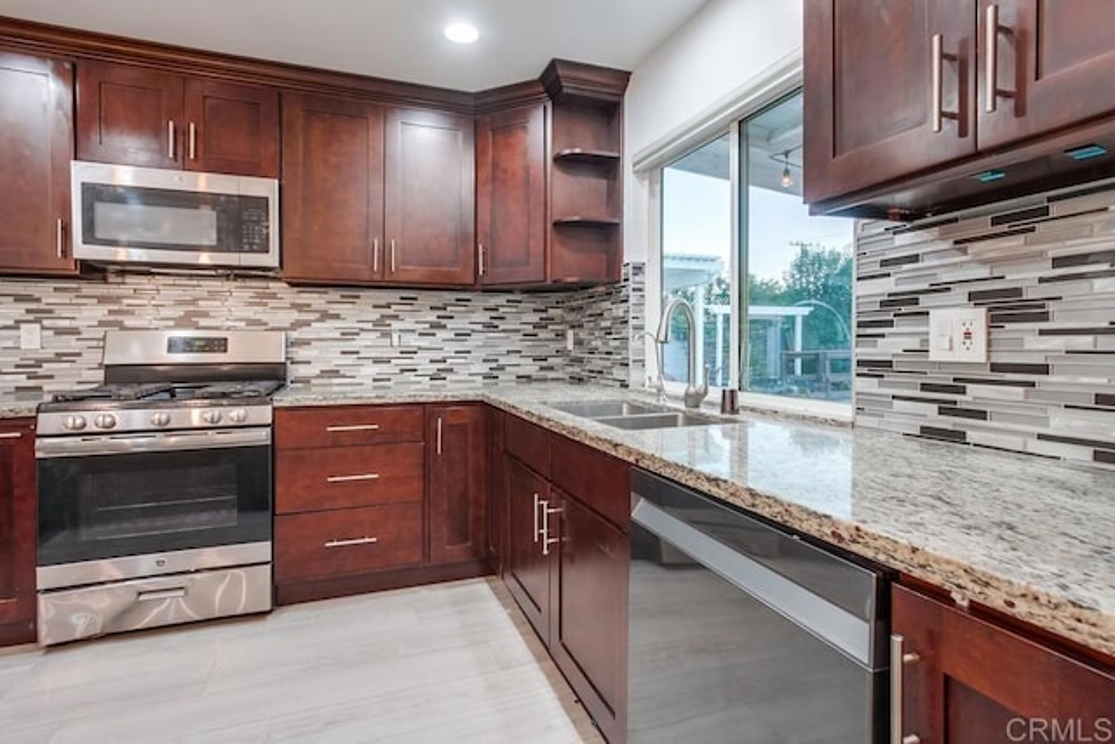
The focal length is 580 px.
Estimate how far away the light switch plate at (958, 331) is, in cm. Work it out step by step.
Opposite edges: (928, 334), (988, 334)
Actual size ≈ 13.6 cm
Apparent size = 988 − 928 = 60 px
Depth = focal length × actual size / apparent size = 580 × 13.6 / 60 = 131.5 cm
